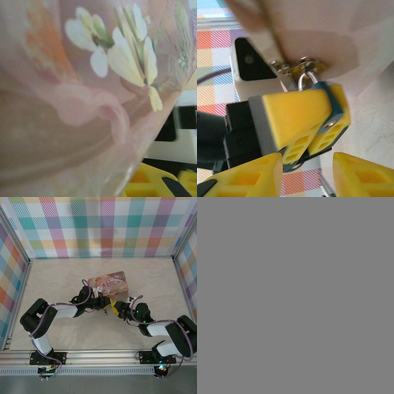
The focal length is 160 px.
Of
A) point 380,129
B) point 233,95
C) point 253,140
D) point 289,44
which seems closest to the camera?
point 289,44

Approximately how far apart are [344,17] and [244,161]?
0.398 ft

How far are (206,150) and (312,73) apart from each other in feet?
0.514

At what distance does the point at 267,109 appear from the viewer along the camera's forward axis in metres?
0.093

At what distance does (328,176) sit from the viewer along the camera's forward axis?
55.4cm

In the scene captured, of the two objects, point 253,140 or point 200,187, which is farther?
point 253,140

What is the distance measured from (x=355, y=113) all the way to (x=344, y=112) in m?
0.228

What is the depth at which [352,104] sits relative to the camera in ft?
1.008

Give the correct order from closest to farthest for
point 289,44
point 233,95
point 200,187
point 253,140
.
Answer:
1. point 200,187
2. point 289,44
3. point 253,140
4. point 233,95

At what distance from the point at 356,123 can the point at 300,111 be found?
0.787ft

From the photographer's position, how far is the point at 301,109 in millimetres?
87

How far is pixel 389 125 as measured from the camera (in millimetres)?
202

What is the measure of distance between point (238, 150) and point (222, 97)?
26.84 inches

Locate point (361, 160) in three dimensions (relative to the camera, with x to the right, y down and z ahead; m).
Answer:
(0.032, 0.030, 0.077)

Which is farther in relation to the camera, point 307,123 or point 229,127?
point 229,127

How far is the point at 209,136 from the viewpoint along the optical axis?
18.8 cm

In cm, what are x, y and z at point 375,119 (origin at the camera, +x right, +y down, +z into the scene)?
(11.6, 3.0, 23.3)

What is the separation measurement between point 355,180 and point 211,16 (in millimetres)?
898

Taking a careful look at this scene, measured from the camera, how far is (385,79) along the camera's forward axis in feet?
0.658

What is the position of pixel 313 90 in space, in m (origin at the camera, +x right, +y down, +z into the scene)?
(0.010, -0.004, 0.089)

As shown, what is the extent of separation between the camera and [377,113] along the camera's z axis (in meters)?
0.225

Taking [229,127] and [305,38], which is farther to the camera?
[229,127]

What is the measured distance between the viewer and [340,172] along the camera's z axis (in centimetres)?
7.4
